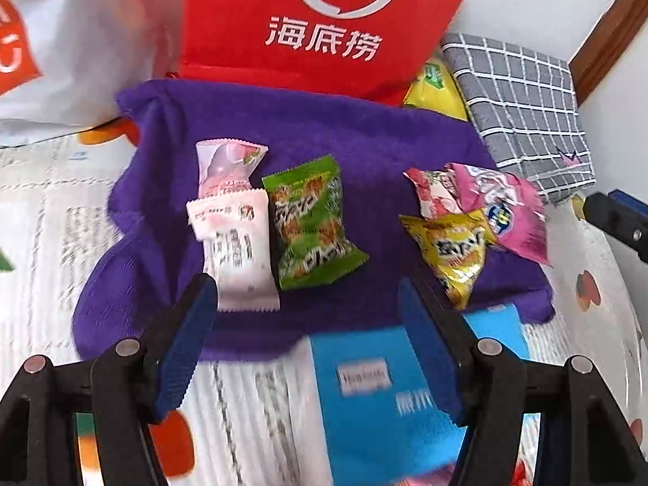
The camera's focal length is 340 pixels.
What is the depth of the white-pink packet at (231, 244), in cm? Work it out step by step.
True size ≈ 7.5 cm
Edge pixels: (226, 192), (239, 310)
Size in the image = √((239 - 226)² + (310 - 192)²) = 119 px
Distance = focal length · true size / size in the image = 340 · 7.5 / 119 = 21.4 cm
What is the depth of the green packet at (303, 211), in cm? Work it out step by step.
True size ≈ 7.9 cm
Edge pixels: (290, 169), (327, 284)
Size in the image = √((327 - 290)² + (284 - 169)²) = 121 px
Distance = focal length · true size / size in the image = 340 · 7.9 / 121 = 22.2 cm
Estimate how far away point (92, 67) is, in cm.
19.4
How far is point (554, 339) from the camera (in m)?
0.256
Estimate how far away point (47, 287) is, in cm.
16.8
